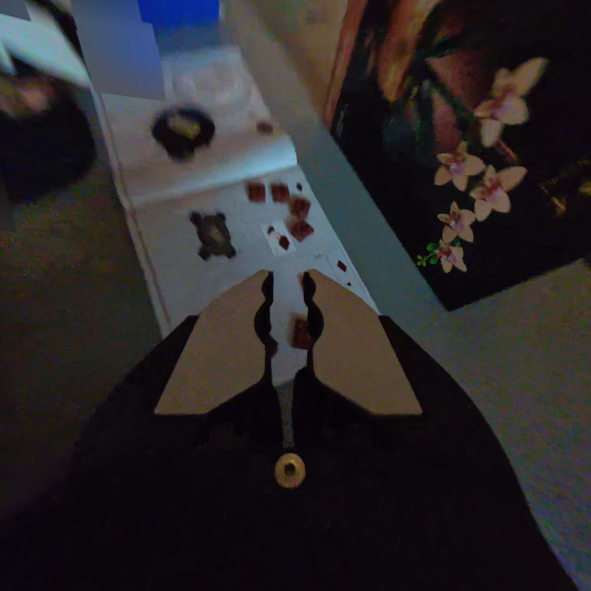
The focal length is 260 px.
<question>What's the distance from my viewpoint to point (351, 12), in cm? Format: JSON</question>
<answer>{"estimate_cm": 21.4}</answer>
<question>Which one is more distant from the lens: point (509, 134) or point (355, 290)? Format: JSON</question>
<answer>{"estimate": "point (355, 290)"}</answer>
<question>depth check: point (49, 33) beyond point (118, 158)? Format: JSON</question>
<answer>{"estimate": false}</answer>
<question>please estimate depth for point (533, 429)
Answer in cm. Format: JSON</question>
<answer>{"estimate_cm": 21.8}</answer>
